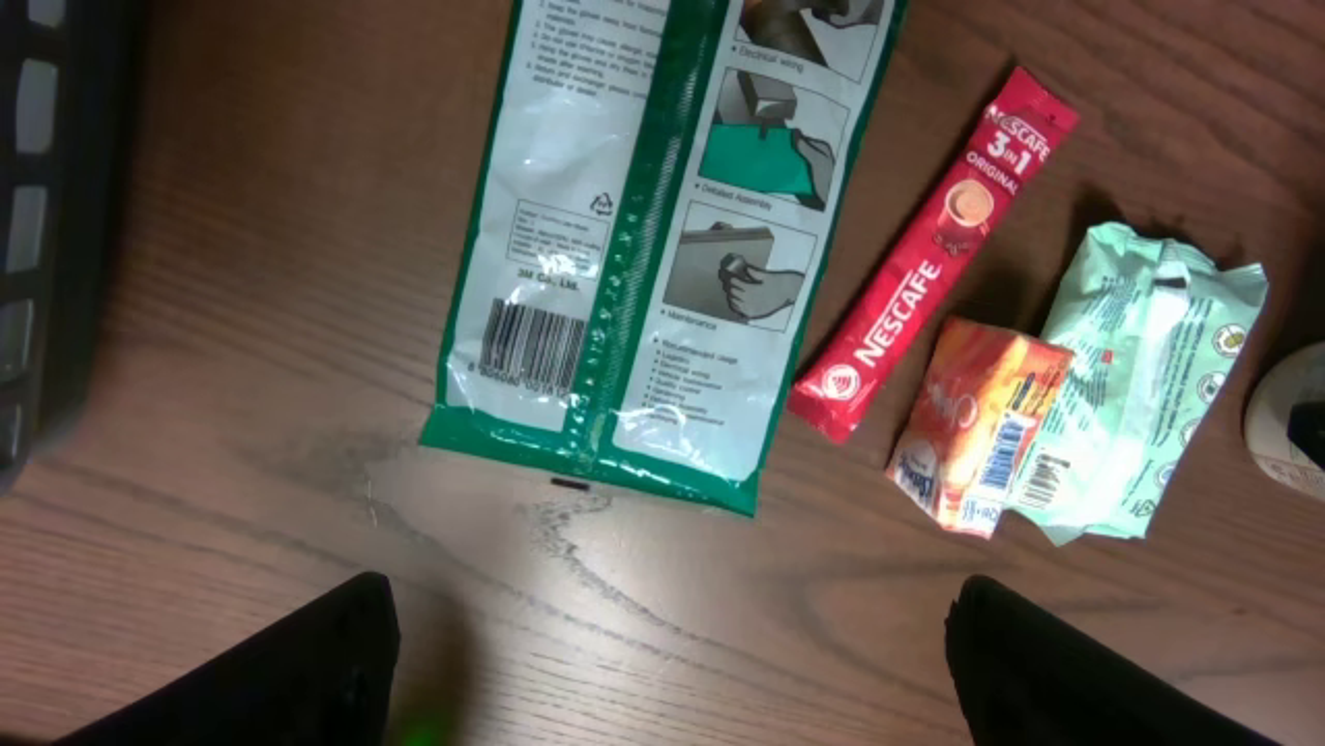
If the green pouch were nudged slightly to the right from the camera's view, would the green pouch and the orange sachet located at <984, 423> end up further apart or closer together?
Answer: closer together
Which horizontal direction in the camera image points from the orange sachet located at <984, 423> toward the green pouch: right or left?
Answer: left
